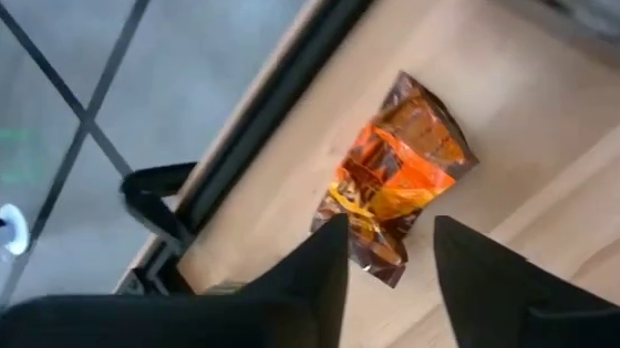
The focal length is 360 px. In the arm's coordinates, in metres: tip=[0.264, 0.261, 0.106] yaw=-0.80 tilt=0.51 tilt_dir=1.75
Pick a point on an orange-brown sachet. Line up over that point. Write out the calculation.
Orange-brown sachet: at (398, 178)
Going straight down, the gripper lands at: (449, 189)
Gap right in the image: about -0.019 m
Gap up in the image: about 0.010 m
Image right, in the arm's axes = (cos(yaw), sin(yaw)) = (cos(-0.80), sin(-0.80)) = (0.697, -0.717)
Image up, in the arm's axes = (-sin(yaw), cos(yaw)) = (0.717, 0.697)
Move = gap right * image right + gap up * image up = -0.019 * (0.697, -0.717) + 0.010 * (0.717, 0.697) = (-0.006, 0.021) m
New position = tip + move = (0.264, 0.261) + (-0.006, 0.021) = (0.258, 0.282) m
Length of the move = sqrt((-0.006)^2 + 0.021^2) = 0.022 m
Already lined up (within 0.02 m)? 0.022 >= 0.02, so no
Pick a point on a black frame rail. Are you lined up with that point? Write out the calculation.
Black frame rail: at (271, 101)
Going straight down, the gripper lands at: (449, 189)
Gap right in the image: about -0.116 m
Gap up in the image: about 0.057 m
Image right, in the arm's axes = (cos(yaw), sin(yaw)) = (cos(-0.80), sin(-0.80)) = (0.697, -0.717)
Image up, in the arm's axes = (-sin(yaw), cos(yaw)) = (0.717, 0.697)
Move = gap right * image right + gap up * image up = -0.116 * (0.697, -0.717) + 0.057 * (0.717, 0.697) = (-0.040, 0.123) m
New position = tip + move = (0.264, 0.261) + (-0.040, 0.123) = (0.224, 0.384) m
Length of the move = sqrt((-0.040)^2 + 0.123^2) = 0.129 m
Lined up (within 0.02 m)? 0.129 >= 0.02, so no
